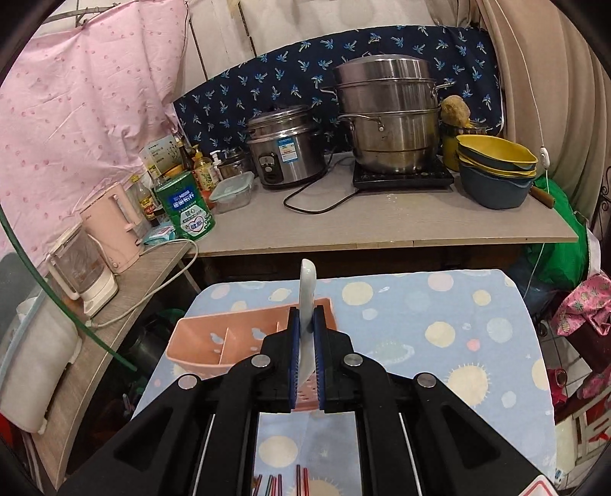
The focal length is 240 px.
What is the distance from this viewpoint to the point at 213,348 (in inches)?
10.99

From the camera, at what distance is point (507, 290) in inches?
12.03

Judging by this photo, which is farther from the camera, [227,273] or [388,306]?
[227,273]

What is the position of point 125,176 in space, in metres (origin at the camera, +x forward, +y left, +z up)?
(0.722, 0.748, 0.332)

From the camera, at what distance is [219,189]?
759 mm

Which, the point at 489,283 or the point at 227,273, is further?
the point at 227,273

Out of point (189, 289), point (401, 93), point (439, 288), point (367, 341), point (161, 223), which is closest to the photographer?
point (367, 341)

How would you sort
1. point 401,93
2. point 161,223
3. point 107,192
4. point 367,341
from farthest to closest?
point 161,223 > point 107,192 > point 401,93 > point 367,341

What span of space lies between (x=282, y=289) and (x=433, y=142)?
0.541 metres

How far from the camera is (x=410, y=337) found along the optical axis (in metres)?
0.309

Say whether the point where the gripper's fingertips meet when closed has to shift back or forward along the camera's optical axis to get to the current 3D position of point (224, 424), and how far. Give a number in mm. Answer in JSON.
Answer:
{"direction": "back", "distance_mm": 83}

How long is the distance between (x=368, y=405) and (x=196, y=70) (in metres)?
1.375

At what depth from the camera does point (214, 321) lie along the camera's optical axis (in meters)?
0.255

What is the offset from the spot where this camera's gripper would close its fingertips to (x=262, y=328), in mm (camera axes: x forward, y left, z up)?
(127, 52, -45)

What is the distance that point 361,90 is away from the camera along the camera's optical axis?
1.503 ft

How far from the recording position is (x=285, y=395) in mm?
64

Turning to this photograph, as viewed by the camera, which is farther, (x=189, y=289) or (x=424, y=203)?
(x=189, y=289)

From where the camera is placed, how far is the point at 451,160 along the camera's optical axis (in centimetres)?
61.4

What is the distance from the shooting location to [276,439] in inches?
9.36

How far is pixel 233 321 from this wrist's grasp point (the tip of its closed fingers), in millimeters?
155

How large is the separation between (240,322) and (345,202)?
449 mm

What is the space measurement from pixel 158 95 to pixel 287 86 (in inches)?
24.04

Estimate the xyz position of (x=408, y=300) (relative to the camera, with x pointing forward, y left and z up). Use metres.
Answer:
(0.362, -0.168, -0.073)

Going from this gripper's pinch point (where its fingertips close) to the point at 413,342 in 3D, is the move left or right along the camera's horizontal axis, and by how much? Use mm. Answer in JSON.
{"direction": "right", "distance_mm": 153}

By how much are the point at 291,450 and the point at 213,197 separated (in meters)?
0.713

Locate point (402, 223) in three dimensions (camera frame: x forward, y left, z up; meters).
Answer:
(0.484, -0.207, 0.073)

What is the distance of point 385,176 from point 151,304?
31.37 inches
